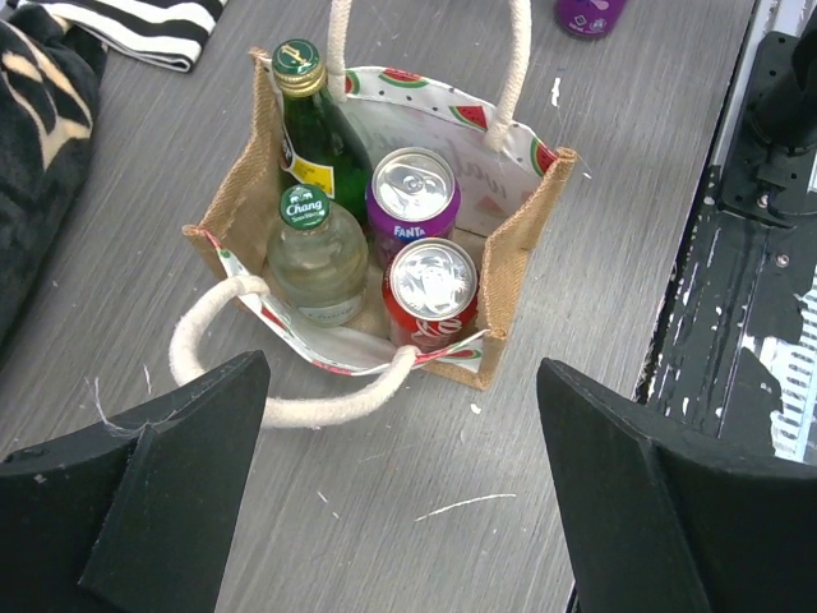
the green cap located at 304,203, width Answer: 0.025 metres.
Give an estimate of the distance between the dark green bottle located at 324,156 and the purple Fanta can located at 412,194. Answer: 0.061 metres.
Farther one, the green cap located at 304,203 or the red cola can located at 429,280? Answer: The red cola can.
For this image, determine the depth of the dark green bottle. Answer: 0.316 metres.
